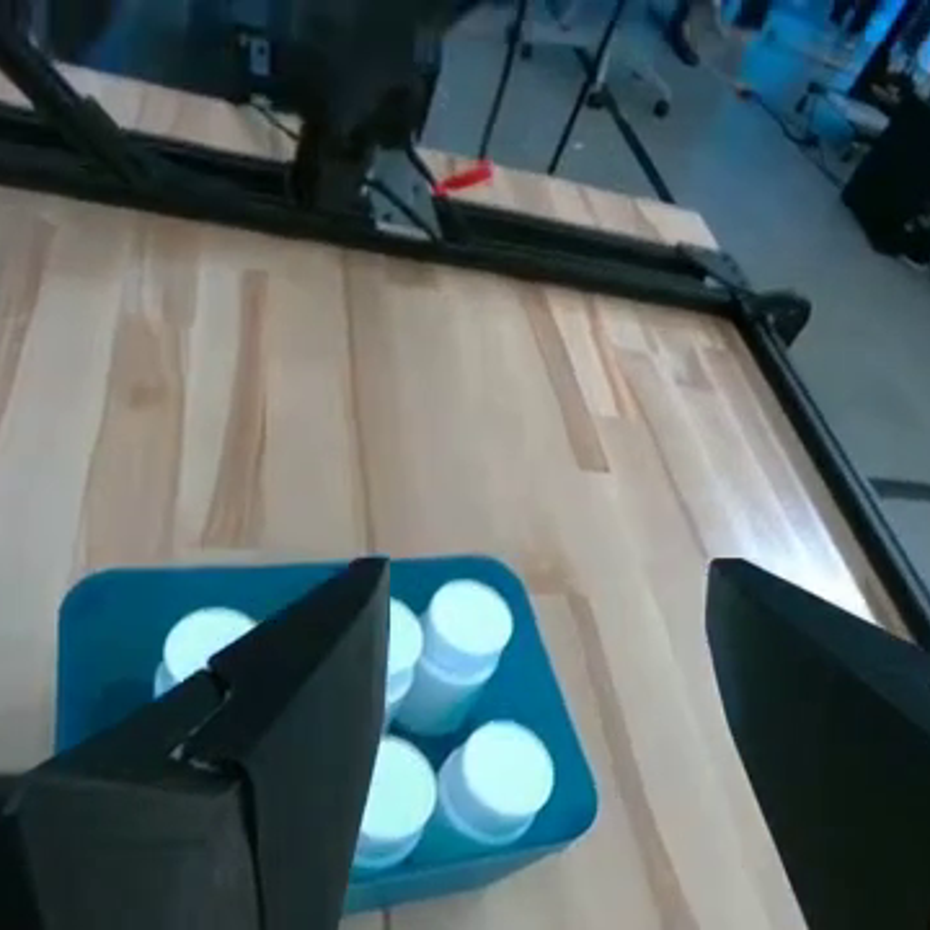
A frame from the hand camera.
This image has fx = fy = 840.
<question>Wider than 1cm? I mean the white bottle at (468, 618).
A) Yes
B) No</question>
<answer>A</answer>
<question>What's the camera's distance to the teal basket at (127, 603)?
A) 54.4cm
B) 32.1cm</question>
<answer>B</answer>
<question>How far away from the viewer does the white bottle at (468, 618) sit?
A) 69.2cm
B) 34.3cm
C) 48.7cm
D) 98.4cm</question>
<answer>B</answer>
